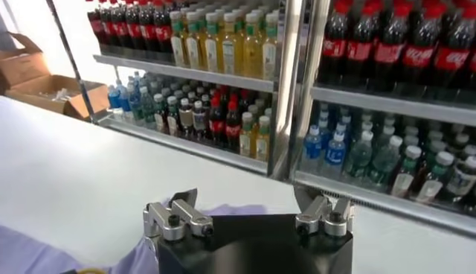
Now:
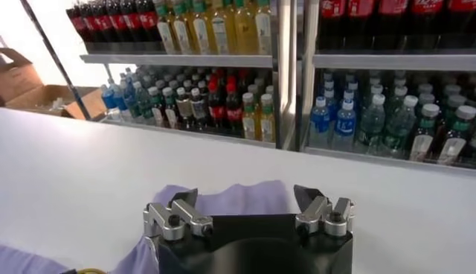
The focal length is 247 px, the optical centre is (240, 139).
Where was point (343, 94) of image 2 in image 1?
[336, 125]
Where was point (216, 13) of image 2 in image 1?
[226, 36]
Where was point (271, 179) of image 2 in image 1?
[256, 203]
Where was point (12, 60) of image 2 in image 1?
[23, 46]
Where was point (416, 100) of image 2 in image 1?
[400, 140]
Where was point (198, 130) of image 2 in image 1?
[196, 140]
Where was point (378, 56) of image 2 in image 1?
[370, 97]
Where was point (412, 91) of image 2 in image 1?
[399, 131]
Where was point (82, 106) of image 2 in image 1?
[86, 100]
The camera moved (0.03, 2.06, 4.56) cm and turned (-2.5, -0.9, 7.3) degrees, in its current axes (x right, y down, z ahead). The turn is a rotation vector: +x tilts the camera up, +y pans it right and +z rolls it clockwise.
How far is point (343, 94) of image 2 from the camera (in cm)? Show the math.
In image 1: (336, 125)
Lens distortion: small
Corrected for the turn = (336, 125) rotated by (2.5, 0.9, -7.3) degrees = (338, 102)
Disparity in y = 102 - 94 = 8 px, too small to triangulate
Depth by eye ≈ 85.9 cm
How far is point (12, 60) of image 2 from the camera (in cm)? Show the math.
In image 1: (23, 46)
Lens distortion: small
Corrected for the turn = (23, 46) rotated by (2.5, 0.9, -7.3) degrees = (16, 63)
Disparity in x = 16 - 12 = 4 px, too small to triangulate
Depth by eye ≈ 228.3 cm
